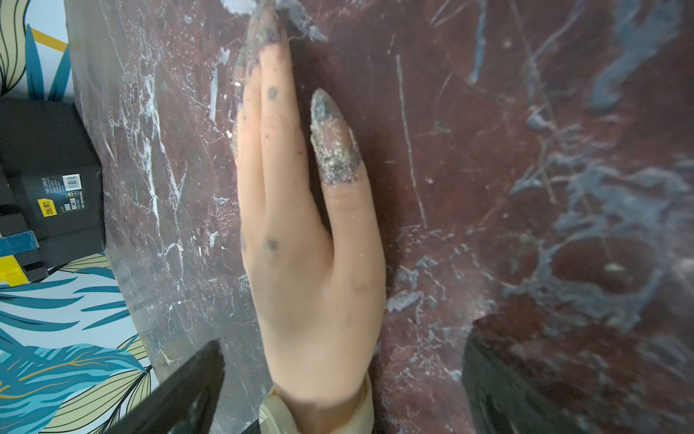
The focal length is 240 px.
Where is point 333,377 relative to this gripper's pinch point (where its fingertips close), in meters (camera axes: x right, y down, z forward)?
(-0.004, 0.012, 0.005)

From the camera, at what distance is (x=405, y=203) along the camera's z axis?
0.100m

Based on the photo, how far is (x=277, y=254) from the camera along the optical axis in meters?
0.095

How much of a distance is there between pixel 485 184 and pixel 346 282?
5.8 cm

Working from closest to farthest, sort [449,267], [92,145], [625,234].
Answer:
[625,234]
[449,267]
[92,145]

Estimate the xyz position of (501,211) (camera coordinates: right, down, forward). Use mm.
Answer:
(53, -1, 80)

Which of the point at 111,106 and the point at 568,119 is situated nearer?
the point at 568,119

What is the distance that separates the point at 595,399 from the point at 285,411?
11.0 centimetres

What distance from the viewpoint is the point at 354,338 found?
0.096m

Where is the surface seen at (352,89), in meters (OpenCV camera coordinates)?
(0.005, -0.048, 0.102)

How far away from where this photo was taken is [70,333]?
0.614 metres

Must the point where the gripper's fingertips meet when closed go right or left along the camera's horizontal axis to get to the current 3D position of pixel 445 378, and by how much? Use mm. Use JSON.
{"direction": "right", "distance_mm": 46}

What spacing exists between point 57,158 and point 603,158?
61.7cm

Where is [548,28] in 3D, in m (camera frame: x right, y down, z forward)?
(0.055, -0.046, 0.064)

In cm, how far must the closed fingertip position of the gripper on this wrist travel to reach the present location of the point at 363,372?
1.8

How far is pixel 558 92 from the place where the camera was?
0.066 meters

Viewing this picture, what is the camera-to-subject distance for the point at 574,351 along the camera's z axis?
0.253ft

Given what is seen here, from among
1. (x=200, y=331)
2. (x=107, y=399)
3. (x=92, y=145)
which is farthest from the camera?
(x=107, y=399)

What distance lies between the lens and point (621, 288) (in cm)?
6.7

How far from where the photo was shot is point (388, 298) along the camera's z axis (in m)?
0.117

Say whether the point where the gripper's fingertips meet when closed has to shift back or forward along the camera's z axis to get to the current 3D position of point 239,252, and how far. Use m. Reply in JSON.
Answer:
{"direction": "forward", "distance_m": 0.100}

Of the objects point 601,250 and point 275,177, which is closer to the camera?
point 601,250

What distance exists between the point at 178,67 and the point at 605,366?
0.277 meters

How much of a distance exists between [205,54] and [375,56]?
0.130 m

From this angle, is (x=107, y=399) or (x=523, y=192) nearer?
(x=523, y=192)

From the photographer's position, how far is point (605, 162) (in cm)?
6.3

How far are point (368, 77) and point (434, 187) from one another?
48 millimetres
